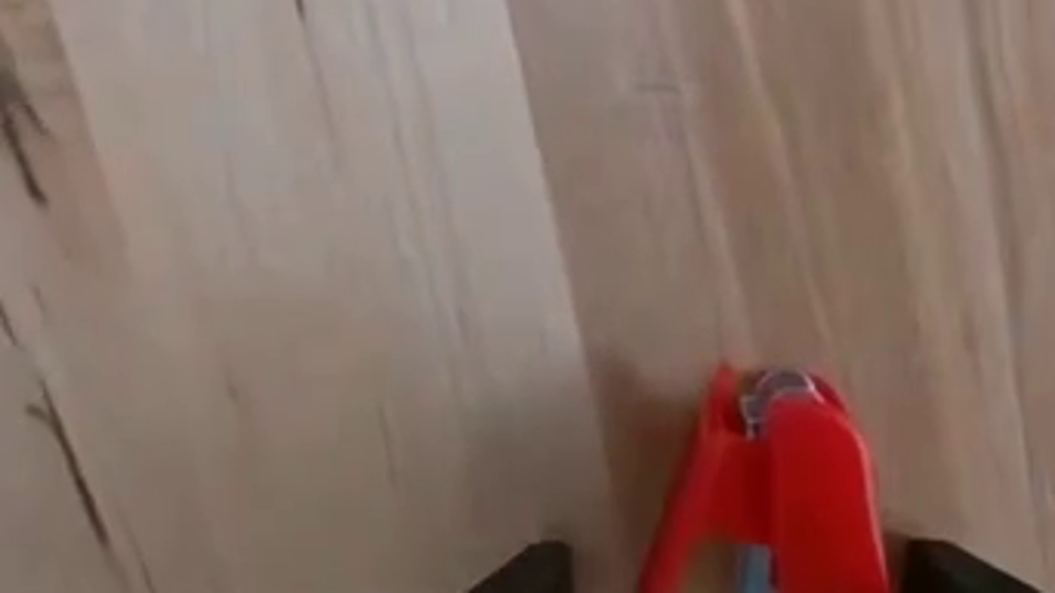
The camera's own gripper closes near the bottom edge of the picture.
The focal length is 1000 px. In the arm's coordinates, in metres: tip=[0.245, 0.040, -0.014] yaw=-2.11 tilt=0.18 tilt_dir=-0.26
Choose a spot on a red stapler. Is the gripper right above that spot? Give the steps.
Red stapler: pixel (778, 579)
Going straight down, the gripper lands at: (752, 576)
Gap right in the picture ≈ 0.002 m
Gap up in the picture ≈ 0.004 m
Picture right, in the arm's axes = (cos(yaw), sin(yaw)) = (cos(-2.11), sin(-2.11)) = (-0.513, -0.858)
Picture up, in the arm's axes = (-sin(yaw), cos(yaw)) = (0.858, -0.513)
Move = gap right × picture right + gap up × picture up = 0.002 × (-0.513, -0.858) + 0.004 × (0.858, -0.513) = (0.002, -0.004) m
New position = tip + move = (0.245, 0.040) + (0.002, -0.004) = (0.247, 0.036) m
Length of the move = √(0.002² + (-0.004)²) = 0.004 m
Lined up (within 0.02 m)? 0.004 < 0.02, so yes
